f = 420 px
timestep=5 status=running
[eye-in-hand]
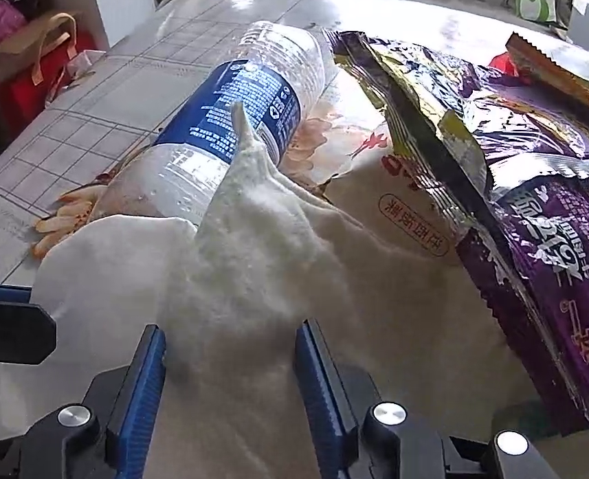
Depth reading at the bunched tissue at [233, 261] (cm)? 12.6 centimeters
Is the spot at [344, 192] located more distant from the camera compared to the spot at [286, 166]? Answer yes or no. no
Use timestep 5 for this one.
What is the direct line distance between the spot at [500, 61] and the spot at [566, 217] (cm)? 19.1 centimeters
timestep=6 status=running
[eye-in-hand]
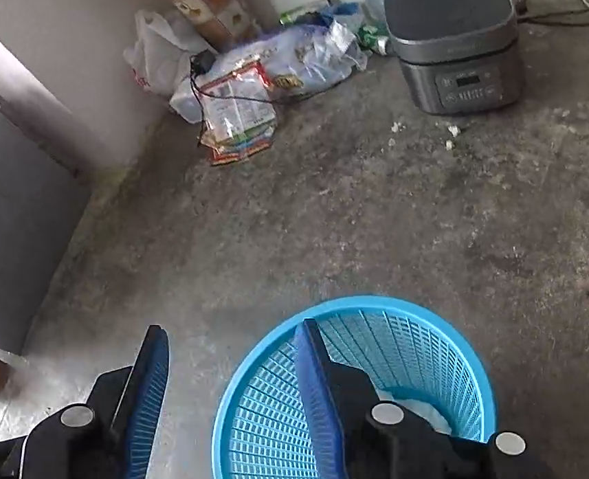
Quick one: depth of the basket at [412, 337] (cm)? 38.2 centimeters
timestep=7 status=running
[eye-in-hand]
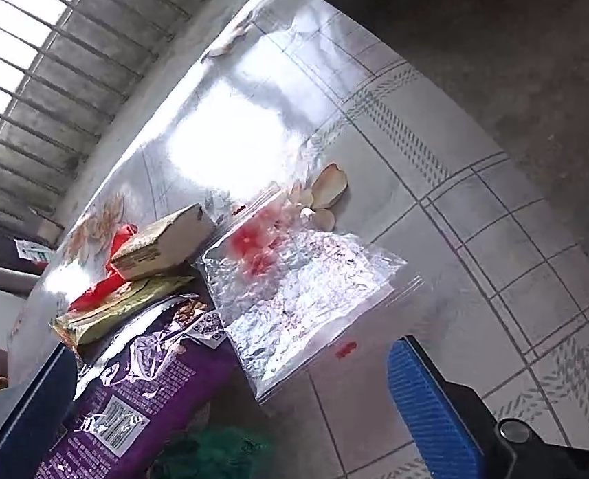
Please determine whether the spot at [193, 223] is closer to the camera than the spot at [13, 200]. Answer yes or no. yes
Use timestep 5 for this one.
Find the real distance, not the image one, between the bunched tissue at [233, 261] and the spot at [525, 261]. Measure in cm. 8.5 centimeters
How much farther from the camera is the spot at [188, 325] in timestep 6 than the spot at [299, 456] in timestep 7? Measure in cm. 56.2 centimeters
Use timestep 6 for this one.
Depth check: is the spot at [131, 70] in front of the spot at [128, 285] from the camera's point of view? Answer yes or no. no
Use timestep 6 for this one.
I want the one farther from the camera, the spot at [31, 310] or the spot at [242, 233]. the spot at [31, 310]
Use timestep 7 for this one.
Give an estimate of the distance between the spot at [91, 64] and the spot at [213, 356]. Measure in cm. 240.3 centimeters
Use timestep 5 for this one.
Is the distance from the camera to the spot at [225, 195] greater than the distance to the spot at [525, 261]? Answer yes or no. yes
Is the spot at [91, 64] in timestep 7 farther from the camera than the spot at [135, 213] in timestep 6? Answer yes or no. yes
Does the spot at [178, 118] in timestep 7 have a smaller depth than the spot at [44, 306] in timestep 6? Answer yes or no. yes
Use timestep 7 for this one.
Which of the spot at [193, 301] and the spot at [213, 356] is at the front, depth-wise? the spot at [213, 356]
